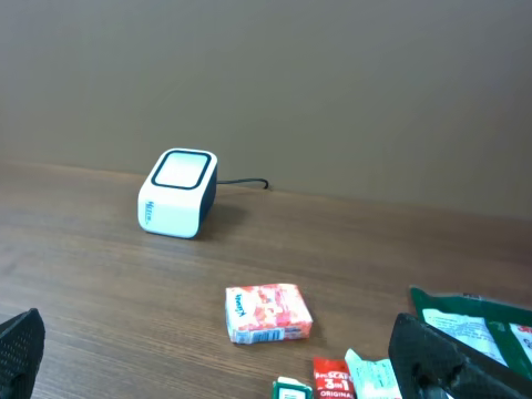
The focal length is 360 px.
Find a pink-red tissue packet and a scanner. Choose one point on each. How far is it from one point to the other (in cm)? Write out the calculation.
Pink-red tissue packet: pixel (269, 313), depth ≈ 32.9 cm
Scanner: pixel (178, 193), depth ≈ 48.2 cm
Gap in the image plane ≈ 15.0 cm
Depth gap = 48.2 − 32.9 = 15.3 cm
Total distance = √(gap in the image plane² + depth gap²) = √(15.0² + 15.3²) = 21.4 cm
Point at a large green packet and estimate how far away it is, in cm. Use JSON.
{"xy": [498, 326], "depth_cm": 33.1}
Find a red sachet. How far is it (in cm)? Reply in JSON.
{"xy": [334, 376], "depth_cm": 29.0}
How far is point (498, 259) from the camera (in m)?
0.451
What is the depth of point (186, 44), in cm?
58.0
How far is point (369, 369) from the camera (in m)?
0.275
